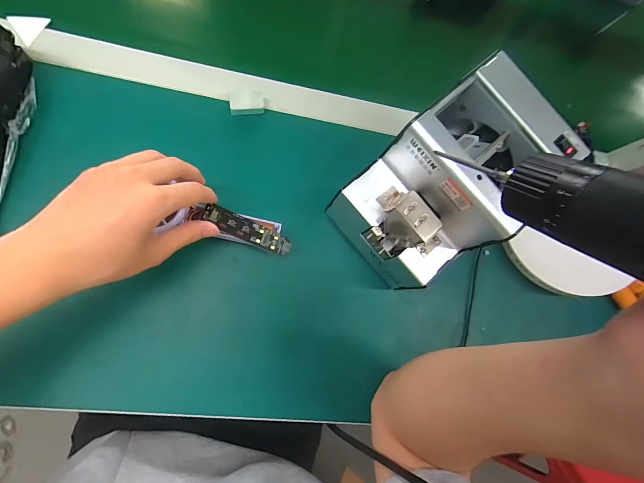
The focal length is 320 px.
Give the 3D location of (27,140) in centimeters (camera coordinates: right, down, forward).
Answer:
(-30.8, -10.6, 33.1)

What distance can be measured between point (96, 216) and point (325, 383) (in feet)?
0.921

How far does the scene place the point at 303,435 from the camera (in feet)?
1.628

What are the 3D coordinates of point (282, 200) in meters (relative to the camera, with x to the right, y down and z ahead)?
(-0.048, -0.049, 0.386)

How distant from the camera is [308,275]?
382 mm

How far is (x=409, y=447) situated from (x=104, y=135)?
443 mm

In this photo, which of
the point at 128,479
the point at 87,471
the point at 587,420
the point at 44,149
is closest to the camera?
the point at 587,420

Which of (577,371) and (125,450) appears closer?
(577,371)

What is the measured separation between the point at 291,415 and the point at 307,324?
97 mm

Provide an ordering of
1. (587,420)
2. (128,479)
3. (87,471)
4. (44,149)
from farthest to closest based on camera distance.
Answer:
(44,149)
(128,479)
(87,471)
(587,420)

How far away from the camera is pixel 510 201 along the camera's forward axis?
154 millimetres

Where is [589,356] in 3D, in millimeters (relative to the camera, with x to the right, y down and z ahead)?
(109, 47, 133)

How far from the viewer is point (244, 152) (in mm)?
384

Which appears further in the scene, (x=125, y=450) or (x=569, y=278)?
(x=569, y=278)

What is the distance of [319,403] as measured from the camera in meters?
0.356

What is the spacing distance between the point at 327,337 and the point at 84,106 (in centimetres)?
38.1

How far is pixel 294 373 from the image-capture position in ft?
1.188

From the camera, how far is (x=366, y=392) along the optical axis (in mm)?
362

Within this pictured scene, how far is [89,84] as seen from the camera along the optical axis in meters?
0.359

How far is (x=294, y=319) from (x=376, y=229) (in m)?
0.147

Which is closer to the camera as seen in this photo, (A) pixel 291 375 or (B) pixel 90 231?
(B) pixel 90 231

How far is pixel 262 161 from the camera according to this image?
38.5cm

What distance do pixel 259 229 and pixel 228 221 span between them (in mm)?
32
